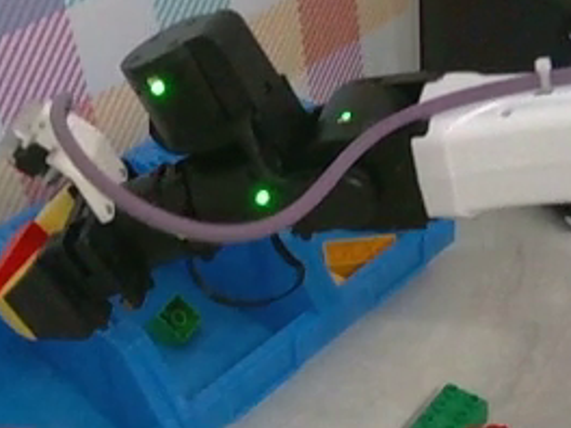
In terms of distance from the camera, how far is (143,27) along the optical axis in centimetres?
76.4

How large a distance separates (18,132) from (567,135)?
28.6cm

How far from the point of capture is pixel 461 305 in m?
0.735

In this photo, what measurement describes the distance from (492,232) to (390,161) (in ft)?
1.317

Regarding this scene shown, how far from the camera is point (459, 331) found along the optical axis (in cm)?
71.2

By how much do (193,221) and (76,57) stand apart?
13.61 inches

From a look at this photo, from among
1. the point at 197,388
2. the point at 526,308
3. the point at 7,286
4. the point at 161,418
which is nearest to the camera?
the point at 7,286

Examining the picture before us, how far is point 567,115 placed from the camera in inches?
15.74

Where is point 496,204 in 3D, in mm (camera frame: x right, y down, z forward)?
(100, -5, 431)

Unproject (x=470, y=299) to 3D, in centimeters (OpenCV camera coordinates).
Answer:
(15.0, 7.0, 73.9)

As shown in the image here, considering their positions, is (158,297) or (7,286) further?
(158,297)

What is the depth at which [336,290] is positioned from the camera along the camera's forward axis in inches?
26.25

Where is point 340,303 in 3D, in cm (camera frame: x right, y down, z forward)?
(4.0, 6.8, 67.2)

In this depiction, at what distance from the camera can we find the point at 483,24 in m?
0.819

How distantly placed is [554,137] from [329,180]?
0.103 meters

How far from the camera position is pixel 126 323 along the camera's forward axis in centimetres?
58.5

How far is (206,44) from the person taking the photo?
428 millimetres

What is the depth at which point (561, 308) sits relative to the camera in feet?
2.376

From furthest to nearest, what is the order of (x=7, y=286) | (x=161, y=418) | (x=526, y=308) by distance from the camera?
(x=526, y=308), (x=161, y=418), (x=7, y=286)

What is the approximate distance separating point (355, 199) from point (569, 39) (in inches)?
13.32

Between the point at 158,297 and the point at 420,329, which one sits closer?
the point at 420,329

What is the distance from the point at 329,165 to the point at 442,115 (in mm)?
61

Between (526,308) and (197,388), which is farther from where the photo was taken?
(526,308)
